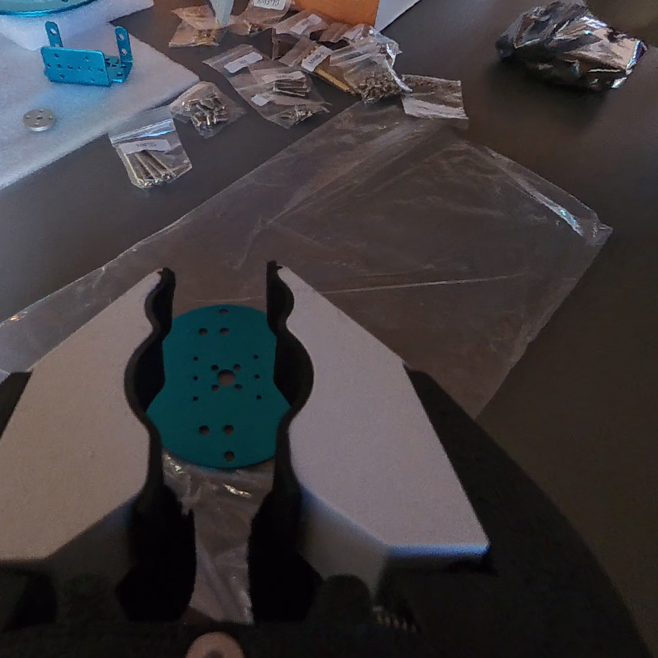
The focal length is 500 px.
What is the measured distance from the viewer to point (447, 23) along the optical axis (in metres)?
0.417

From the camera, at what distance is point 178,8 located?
383 mm

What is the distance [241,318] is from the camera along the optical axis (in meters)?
0.235

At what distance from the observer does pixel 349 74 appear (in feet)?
1.154

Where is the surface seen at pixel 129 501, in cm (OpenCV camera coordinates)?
(-2.8, 2.4, 6.6)

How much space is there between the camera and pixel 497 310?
0.263 metres

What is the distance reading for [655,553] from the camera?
0.212m

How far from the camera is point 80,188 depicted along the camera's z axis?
10.43 inches

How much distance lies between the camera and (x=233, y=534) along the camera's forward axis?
0.184 metres

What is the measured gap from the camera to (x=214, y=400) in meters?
0.210

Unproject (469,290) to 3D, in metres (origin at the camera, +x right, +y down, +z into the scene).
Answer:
(0.065, -0.019, 0.267)

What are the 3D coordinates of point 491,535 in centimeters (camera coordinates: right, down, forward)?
(2.0, 2.7, 7.2)
